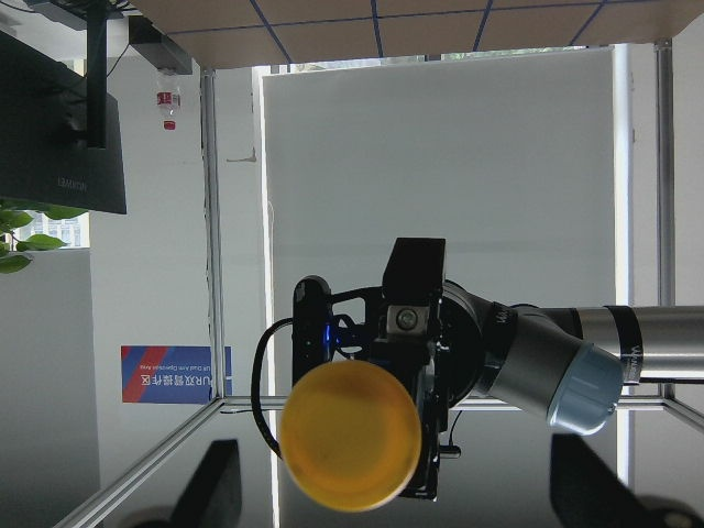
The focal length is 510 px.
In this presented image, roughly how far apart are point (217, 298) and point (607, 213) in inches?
75.50

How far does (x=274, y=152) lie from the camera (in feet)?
8.526

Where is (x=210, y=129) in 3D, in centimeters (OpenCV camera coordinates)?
(-38.4, -36.1, 136.8)

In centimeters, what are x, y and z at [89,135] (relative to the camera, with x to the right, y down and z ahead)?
(-58.6, -28.4, 113.1)

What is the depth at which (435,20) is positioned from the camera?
113.1 centimetres

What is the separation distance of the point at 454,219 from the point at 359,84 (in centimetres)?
82.0

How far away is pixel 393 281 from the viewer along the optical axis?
0.249 meters

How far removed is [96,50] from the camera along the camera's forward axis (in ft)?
3.647

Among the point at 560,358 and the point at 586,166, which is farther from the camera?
the point at 586,166

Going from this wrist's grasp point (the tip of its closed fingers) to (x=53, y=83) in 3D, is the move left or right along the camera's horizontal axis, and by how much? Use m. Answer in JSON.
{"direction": "left", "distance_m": 0.659}

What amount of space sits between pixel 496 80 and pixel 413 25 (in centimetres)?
144.7

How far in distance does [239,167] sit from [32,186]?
5.225 feet

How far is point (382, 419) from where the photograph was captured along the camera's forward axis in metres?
0.160

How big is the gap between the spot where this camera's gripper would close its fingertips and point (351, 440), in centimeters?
1.3

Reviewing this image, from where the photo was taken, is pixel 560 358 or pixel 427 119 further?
pixel 427 119

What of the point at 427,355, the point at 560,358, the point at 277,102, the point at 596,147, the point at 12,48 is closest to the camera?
the point at 427,355

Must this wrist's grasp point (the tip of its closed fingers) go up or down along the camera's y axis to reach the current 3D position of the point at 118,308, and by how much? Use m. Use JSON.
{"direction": "down", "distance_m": 0.172}

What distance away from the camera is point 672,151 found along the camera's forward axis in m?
1.256

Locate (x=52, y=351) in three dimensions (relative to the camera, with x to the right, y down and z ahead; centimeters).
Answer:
(-162.7, 47.1, 275.0)

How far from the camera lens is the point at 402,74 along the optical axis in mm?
2506

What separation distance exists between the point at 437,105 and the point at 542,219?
2.474ft

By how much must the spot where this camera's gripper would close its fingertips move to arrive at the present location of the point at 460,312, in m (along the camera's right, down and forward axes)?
(0.052, -0.028, 0.147)

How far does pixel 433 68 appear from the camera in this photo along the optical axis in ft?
8.158

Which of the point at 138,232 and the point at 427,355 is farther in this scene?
the point at 138,232

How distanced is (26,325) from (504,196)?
260.3 cm

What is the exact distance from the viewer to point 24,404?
2.784m

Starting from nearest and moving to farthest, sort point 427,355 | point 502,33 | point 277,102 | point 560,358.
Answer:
point 427,355
point 560,358
point 502,33
point 277,102
